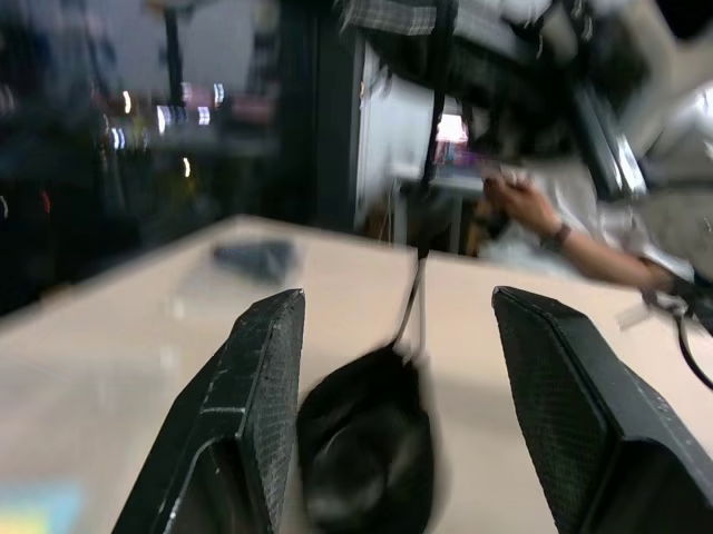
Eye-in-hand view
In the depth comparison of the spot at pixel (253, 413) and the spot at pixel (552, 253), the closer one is the spot at pixel (253, 413).
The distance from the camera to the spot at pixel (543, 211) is 37 inches.
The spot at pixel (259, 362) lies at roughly 3 inches from the camera.
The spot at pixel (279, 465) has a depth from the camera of 3 inches.
